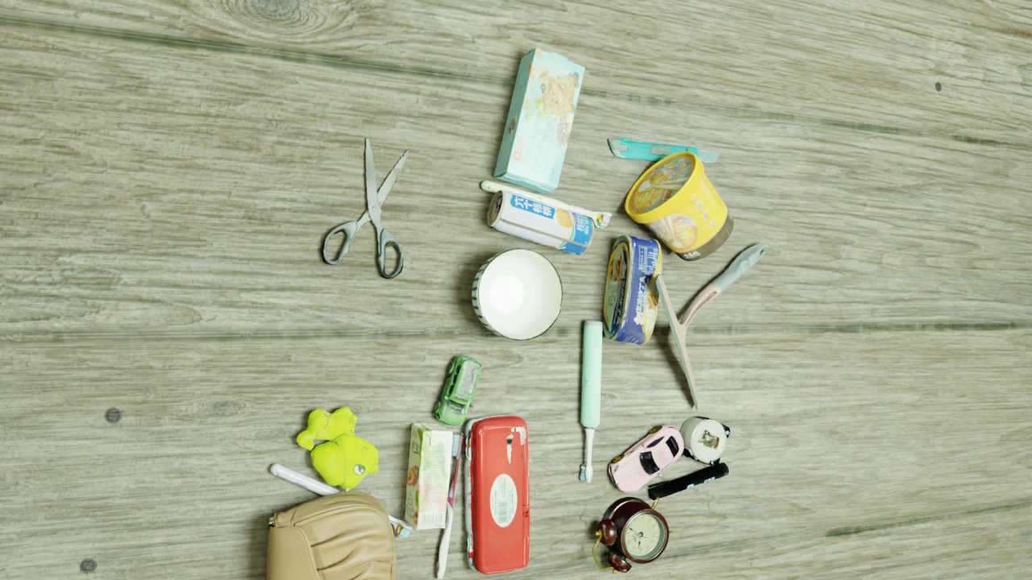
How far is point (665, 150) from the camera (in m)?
1.062
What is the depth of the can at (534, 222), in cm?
97.2
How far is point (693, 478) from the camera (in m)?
1.073
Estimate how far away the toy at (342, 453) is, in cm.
88.7
